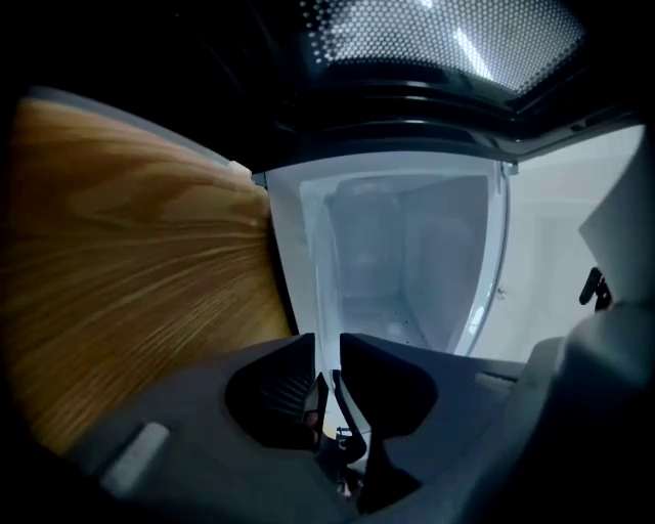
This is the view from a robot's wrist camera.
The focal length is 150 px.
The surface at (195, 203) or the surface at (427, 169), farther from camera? It's the surface at (427, 169).
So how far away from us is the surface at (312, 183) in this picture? Depth: 11.1 centimetres.
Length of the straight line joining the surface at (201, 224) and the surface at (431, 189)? roughly 27.9 centimetres
